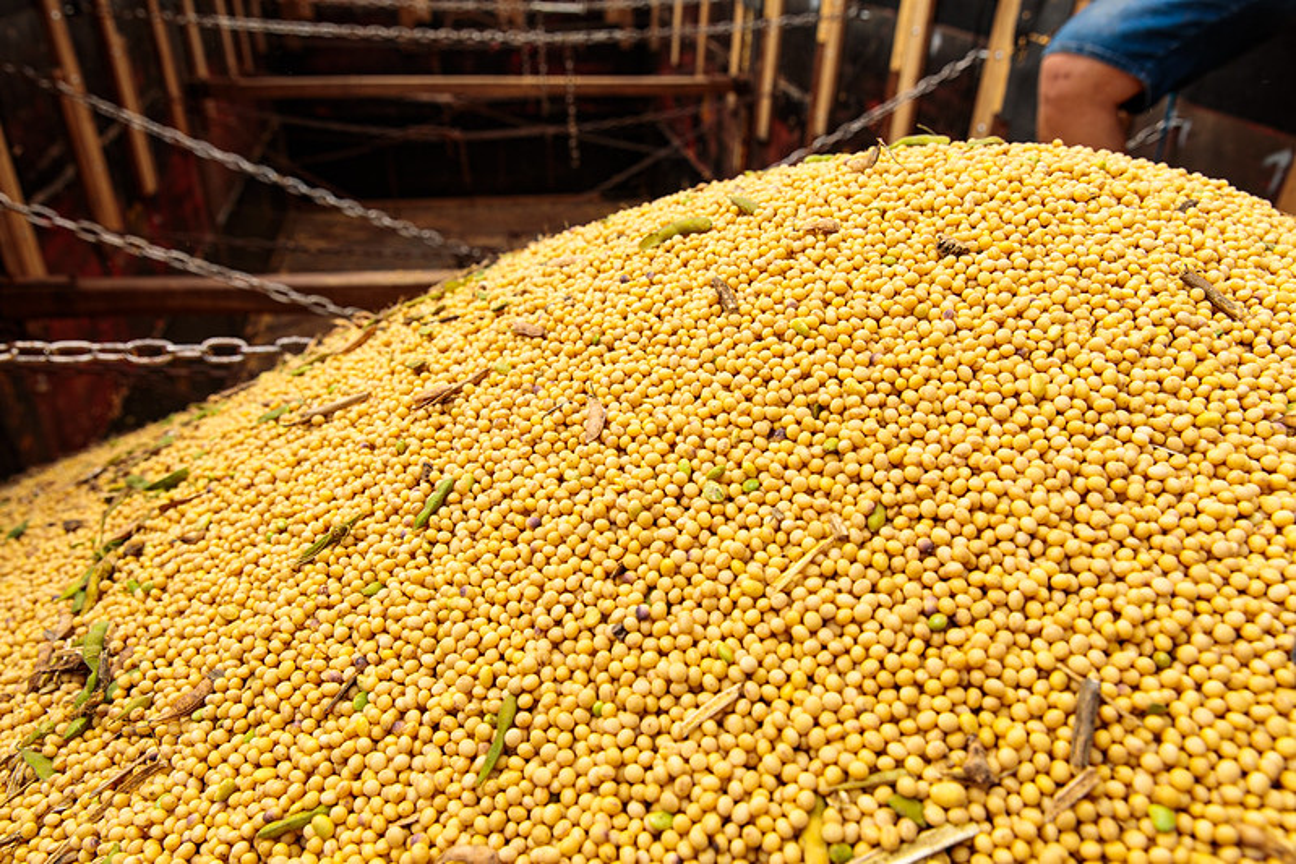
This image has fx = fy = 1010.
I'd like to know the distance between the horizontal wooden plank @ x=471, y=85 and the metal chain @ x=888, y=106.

Just about 1.69 m.

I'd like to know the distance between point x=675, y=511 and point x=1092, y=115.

Just about 1.26 m.

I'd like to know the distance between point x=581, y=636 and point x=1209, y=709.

Just about 0.67 m.

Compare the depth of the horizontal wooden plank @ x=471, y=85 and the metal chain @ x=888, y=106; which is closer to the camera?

I'd say the metal chain.

